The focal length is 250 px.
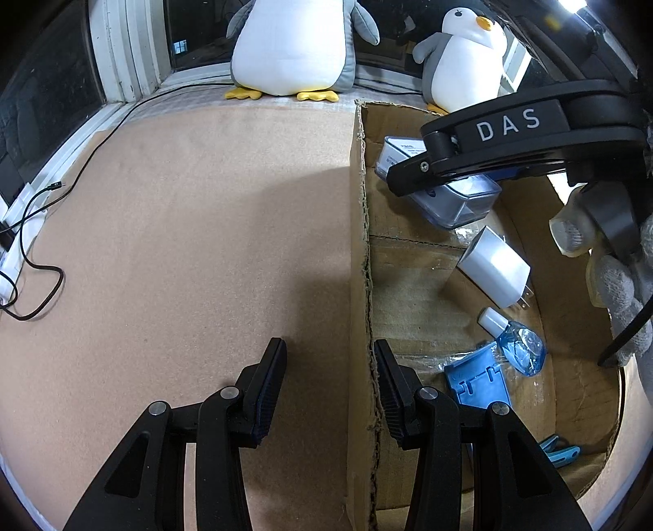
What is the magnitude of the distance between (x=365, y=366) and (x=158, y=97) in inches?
21.12

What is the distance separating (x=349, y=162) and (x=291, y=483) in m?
0.235

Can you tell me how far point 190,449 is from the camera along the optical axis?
0.320 ft

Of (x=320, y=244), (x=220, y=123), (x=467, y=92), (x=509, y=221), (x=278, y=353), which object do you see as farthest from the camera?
(x=467, y=92)

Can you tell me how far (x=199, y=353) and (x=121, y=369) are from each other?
6.0 centimetres

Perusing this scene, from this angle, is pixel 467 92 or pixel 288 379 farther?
pixel 467 92

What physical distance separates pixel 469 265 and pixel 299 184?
0.447ft

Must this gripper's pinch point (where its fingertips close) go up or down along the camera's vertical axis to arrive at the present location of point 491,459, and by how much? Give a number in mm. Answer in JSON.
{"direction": "down", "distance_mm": 18}

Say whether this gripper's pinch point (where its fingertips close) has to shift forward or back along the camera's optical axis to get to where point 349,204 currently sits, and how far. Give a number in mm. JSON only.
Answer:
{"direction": "forward", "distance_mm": 48}

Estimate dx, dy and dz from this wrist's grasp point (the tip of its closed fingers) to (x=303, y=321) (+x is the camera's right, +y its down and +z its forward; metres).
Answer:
(-0.013, -0.011, 0.005)

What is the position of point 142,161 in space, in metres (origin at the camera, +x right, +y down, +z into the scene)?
(-0.200, -0.125, 0.194)

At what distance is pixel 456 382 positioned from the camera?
0.114 m

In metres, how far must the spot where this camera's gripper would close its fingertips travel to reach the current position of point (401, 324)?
0.043

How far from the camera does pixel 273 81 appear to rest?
247mm

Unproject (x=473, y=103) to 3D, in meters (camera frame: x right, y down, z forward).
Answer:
(0.220, -0.264, 0.263)

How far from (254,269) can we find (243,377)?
7.3 cm

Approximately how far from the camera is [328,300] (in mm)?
143

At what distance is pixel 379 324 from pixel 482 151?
0.331ft

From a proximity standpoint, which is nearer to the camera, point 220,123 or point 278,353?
point 278,353

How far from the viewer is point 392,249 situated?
158mm

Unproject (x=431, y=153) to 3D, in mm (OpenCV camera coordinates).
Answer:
(36, -43, 75)

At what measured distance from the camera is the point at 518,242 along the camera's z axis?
0.569 feet

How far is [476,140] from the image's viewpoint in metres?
0.062

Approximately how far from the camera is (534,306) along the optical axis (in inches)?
5.85

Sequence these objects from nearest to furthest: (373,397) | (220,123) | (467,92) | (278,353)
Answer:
1. (373,397)
2. (278,353)
3. (220,123)
4. (467,92)

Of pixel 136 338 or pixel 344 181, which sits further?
pixel 344 181

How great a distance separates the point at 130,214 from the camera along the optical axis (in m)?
0.160
